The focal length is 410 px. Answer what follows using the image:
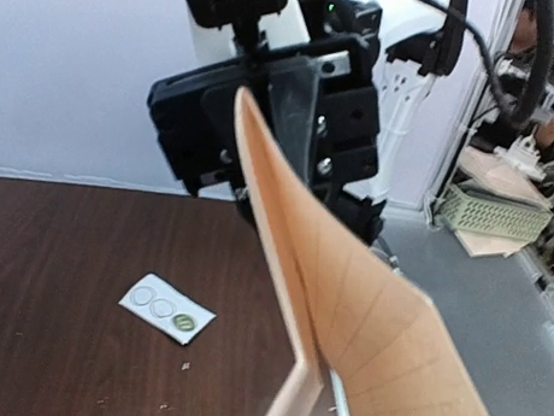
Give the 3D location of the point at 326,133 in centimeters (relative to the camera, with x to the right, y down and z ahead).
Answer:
(2.2, -3.3, 17.8)

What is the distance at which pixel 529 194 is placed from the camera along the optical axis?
794 mm

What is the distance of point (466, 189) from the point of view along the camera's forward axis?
0.781 metres

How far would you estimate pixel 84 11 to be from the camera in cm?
58.9

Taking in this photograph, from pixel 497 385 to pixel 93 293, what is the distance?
0.598 m

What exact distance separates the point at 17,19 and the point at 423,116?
2.562 ft

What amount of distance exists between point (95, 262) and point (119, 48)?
14.36 inches

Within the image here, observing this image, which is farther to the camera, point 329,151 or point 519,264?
point 519,264

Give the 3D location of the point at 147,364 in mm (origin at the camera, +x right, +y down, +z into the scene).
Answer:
(-154, 184, 439)

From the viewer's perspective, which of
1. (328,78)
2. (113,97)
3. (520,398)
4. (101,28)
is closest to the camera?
(328,78)

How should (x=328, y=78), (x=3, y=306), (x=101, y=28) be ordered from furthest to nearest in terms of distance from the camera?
(x=101, y=28) → (x=3, y=306) → (x=328, y=78)

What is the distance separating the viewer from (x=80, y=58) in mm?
635

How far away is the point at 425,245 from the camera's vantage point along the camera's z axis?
758 mm

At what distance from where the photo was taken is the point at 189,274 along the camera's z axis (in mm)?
578

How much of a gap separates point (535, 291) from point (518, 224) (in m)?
0.163

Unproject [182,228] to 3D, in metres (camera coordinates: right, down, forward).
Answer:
(-0.157, 0.033, 0.663)

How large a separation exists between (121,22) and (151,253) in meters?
0.393

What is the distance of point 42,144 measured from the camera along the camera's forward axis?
2.358 feet

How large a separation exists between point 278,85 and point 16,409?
1.438ft

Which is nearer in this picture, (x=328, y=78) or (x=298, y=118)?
(x=298, y=118)

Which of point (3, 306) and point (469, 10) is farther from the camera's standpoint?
point (469, 10)

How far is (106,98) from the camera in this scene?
68.1 centimetres

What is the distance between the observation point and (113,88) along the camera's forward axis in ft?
2.208
